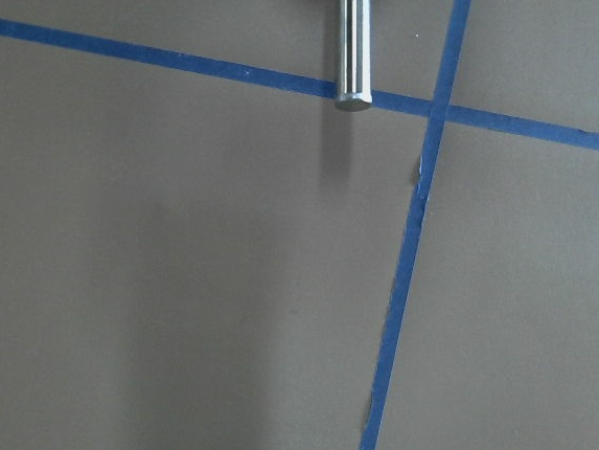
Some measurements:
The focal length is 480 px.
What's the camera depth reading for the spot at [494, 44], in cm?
approximately 28.9 cm

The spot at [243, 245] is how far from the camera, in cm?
approximately 30.0 cm

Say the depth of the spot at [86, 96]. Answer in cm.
approximately 29.9 cm

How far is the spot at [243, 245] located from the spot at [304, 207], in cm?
approximately 4.5 cm

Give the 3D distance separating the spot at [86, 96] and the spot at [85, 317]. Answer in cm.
approximately 13.7 cm

